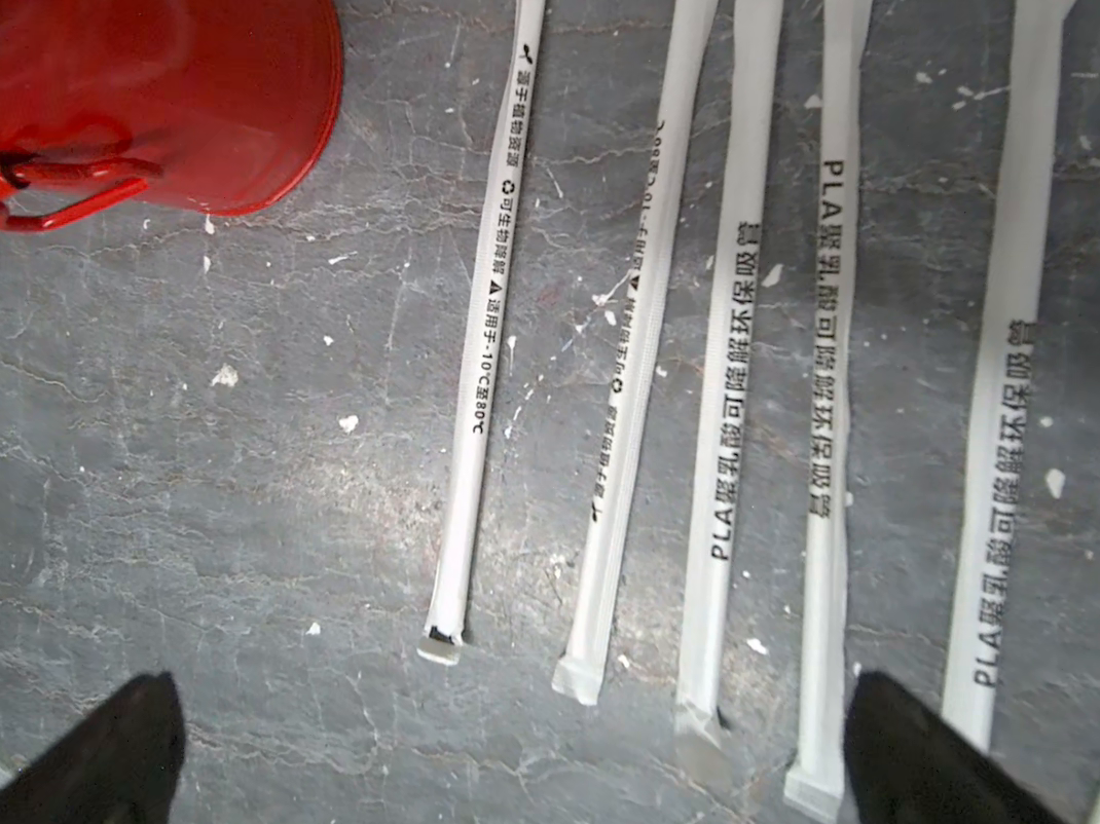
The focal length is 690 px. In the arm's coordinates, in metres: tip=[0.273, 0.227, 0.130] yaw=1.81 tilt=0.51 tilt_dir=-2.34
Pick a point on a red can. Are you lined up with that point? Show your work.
Red can: pixel (117, 62)
Spot straight below the gripper: (639, 482)
Gap right in the image ≈ -0.106 m
Gap up in the image ≈ 0.099 m
Image right, in the arm's axes = (cos(yaw), sin(yaw)) = (cos(1.81), sin(1.81)) = (-0.237, 0.972)
Image up, in the arm's axes = (-sin(yaw), cos(yaw)) = (-0.972, -0.237)
Move = gap right × image right + gap up × image up = -0.106 × (-0.237, 0.972) + 0.099 × (-0.972, -0.237) = (-0.071, -0.126) m
Goal = tip + move = (0.273, 0.227) + (-0.071, -0.126) = (0.202, 0.101) m
Distance to move = √((-0.071)² + (-0.126)²) = 0.145 m
Lined up (within 0.02 m)? 0.145 ≥ 0.02, so no
